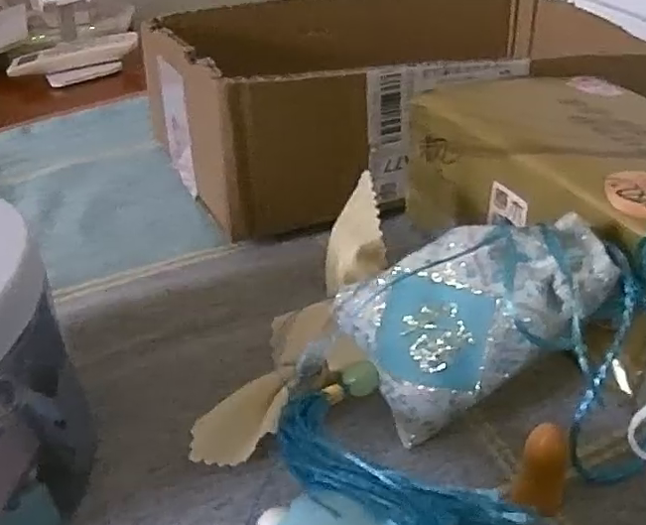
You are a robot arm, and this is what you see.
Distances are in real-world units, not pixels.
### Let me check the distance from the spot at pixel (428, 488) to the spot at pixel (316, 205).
Estimated: 6.7 in.

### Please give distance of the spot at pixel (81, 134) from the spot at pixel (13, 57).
Close to 17.8 in.

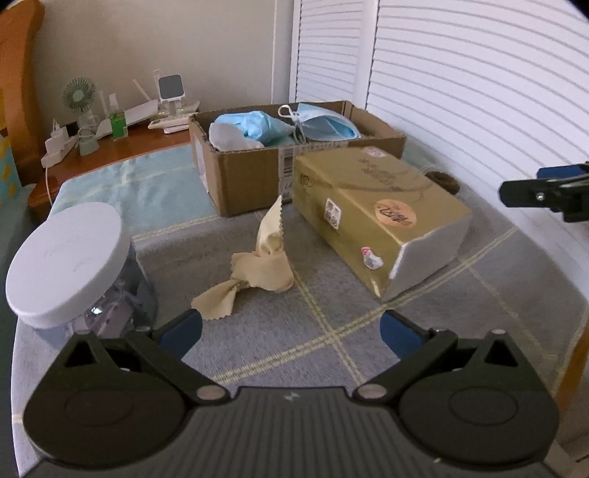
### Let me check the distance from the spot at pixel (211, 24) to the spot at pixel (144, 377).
Estimated: 38.2 in.

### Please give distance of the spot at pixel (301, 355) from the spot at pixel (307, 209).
Close to 5.1 in.

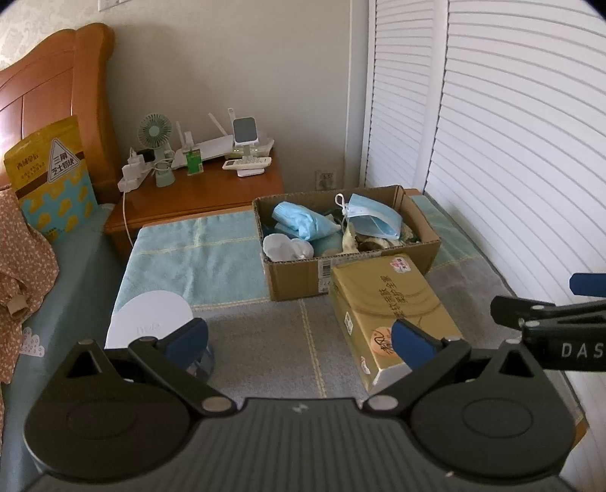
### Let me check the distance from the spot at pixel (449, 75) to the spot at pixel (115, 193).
Estimated: 36.2 in.

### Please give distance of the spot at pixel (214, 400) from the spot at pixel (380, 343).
Close to 7.7 in.

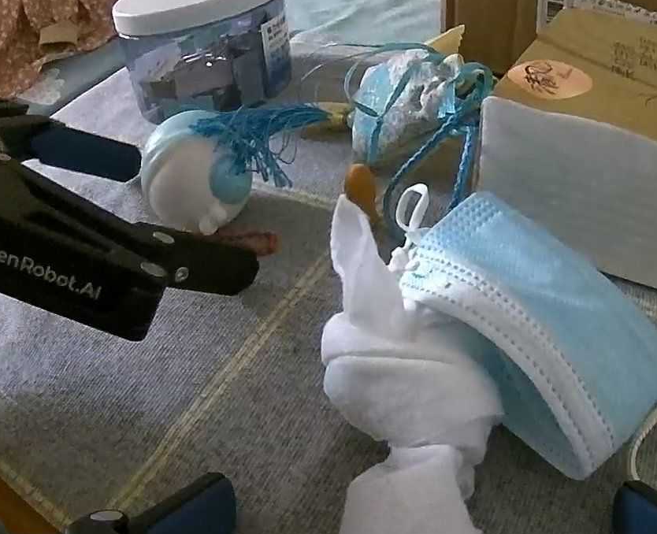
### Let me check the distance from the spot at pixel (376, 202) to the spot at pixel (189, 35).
Estimated: 5.6 in.

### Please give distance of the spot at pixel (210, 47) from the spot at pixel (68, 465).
Close to 8.6 in.

